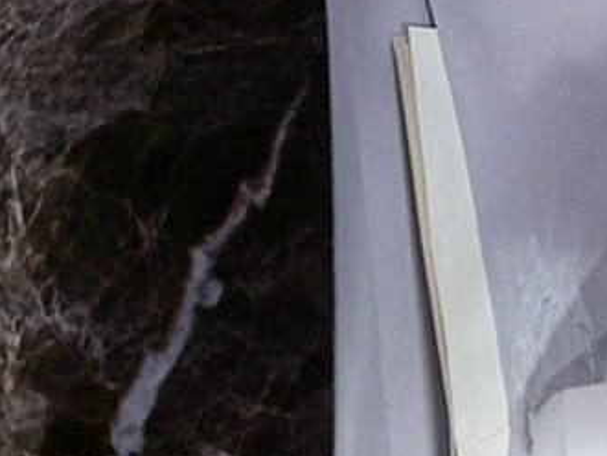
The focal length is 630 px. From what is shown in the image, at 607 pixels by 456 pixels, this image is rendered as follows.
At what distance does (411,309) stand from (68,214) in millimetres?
61

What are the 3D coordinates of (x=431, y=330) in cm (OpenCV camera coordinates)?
(2.3, 1.9, 11.3)

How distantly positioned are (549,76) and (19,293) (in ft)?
0.36

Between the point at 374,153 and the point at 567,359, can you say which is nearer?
the point at 374,153

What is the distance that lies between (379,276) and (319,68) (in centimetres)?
3.7

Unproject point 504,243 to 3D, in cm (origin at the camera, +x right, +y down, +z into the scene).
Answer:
(4.0, 0.3, 12.1)

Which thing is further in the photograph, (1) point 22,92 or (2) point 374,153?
(2) point 374,153

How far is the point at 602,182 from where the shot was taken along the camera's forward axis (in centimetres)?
13.4

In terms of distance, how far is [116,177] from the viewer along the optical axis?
0.295ft

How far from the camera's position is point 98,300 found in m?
0.09

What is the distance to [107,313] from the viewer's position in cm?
9.0

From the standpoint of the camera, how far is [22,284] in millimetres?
84

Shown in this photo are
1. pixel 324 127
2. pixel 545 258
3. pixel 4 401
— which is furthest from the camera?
pixel 545 258

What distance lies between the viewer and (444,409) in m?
0.12

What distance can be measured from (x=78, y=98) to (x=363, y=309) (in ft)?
0.19

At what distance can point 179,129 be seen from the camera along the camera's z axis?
0.307 feet

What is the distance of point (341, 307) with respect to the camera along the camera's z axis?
4.17 inches

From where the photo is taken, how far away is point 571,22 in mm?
130

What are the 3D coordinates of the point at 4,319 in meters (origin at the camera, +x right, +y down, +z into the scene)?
(-0.043, 0.013, 0.083)

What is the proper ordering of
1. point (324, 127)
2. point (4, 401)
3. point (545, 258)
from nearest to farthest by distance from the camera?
point (4, 401) < point (324, 127) < point (545, 258)

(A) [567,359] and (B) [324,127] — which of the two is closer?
(B) [324,127]

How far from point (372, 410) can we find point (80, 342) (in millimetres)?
52

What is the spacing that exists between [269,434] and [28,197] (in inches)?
2.12
